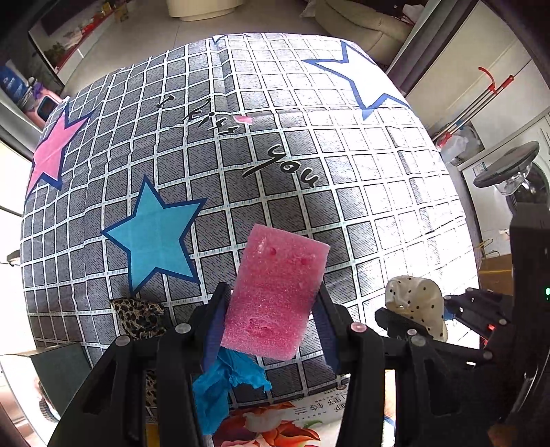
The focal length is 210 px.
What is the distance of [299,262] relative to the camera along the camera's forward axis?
0.345ft

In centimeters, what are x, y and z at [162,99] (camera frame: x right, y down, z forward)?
(-15.8, -20.0, 23.4)

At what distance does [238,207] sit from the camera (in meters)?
0.213

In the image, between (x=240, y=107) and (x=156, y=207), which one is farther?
(x=240, y=107)

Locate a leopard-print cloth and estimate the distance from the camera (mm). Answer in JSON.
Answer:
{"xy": [139, 318], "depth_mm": 163}

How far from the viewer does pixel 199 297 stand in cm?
19.5

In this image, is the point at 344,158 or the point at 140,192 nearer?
the point at 140,192

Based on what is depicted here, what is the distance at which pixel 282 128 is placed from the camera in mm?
235

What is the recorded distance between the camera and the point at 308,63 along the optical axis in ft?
0.881

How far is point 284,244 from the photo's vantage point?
10.5 cm

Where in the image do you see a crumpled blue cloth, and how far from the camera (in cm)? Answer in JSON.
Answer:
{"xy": [223, 385], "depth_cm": 15.6}

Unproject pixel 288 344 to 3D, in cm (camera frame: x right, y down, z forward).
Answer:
(1.0, 5.7, 9.9)

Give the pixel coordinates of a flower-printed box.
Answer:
(275, 423)

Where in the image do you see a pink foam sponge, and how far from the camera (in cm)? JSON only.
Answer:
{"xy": [278, 285], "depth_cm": 10.2}

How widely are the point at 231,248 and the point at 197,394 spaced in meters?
0.149

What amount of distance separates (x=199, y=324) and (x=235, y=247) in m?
0.129

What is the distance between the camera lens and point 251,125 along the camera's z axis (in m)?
0.233

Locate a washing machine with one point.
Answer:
(516,178)

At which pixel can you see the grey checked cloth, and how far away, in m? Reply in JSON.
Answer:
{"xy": [275, 154], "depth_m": 0.227}

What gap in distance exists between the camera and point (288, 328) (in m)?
0.100

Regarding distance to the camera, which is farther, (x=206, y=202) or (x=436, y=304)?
(x=206, y=202)

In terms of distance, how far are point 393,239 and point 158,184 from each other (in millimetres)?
279

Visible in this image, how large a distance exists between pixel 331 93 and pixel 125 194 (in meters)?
0.318
